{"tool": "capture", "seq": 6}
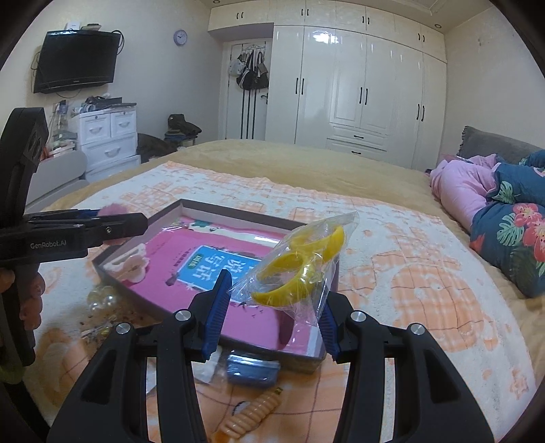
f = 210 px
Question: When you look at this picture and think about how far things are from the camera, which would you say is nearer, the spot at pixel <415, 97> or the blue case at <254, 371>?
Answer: the blue case at <254, 371>

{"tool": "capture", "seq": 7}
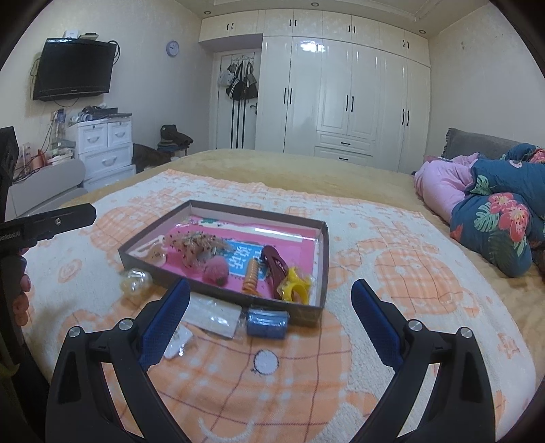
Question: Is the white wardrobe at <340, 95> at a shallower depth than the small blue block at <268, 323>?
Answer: no

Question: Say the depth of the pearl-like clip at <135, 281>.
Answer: about 8.6 inches

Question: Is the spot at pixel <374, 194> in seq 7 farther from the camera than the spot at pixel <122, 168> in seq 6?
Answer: no

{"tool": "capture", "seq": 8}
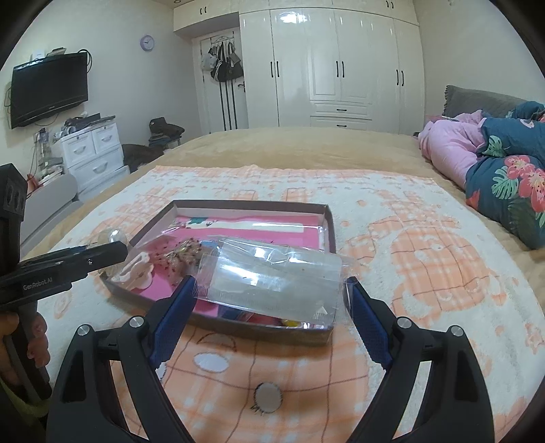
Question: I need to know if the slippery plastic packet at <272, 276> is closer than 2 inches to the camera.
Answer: no

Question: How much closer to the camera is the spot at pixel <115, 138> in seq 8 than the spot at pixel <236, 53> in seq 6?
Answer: 51.3 inches

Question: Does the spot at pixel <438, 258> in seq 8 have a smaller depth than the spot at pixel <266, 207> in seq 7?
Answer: yes

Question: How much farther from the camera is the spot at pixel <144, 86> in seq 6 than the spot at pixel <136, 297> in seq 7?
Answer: 51.0 inches

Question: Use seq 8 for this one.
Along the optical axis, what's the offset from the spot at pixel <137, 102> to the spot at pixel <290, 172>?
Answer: about -44.2 inches

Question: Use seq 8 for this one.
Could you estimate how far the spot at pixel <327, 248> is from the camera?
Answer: about 11.4 inches

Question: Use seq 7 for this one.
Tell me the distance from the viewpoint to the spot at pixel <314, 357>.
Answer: about 7.2 inches

